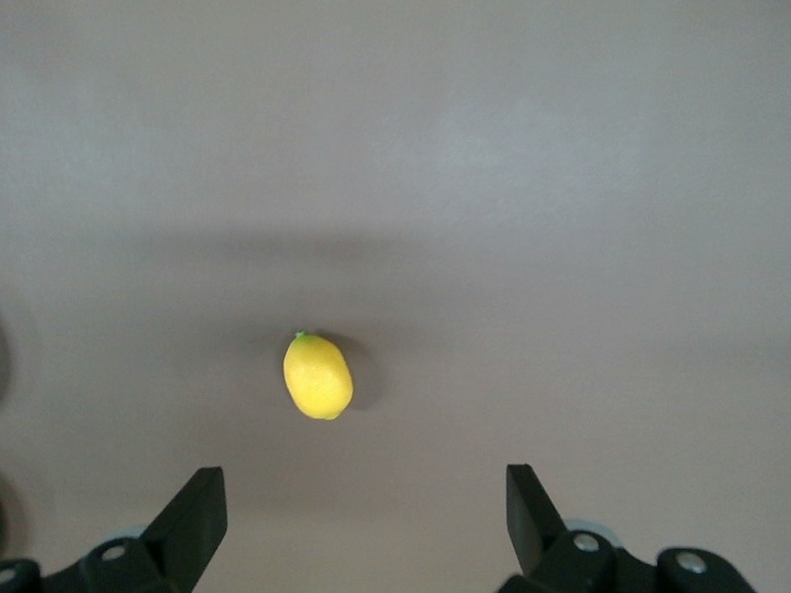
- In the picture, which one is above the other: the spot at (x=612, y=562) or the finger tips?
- the finger tips
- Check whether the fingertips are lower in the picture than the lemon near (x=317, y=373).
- yes
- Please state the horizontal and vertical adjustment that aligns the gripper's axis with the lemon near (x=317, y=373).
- left 6.3cm and down 4.4cm
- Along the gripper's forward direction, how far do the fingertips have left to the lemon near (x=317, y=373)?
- approx. 28.5cm
